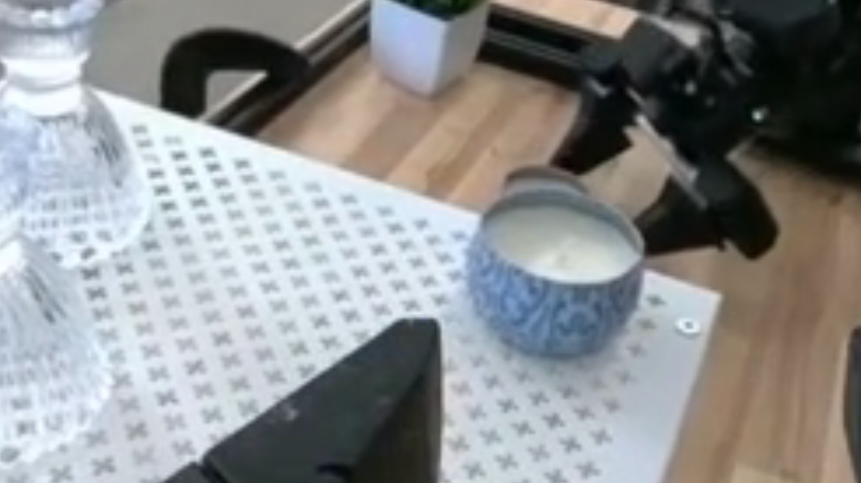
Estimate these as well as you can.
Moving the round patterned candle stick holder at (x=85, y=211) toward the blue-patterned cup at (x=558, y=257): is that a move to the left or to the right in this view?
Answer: right
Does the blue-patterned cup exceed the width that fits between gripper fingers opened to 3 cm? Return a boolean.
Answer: True
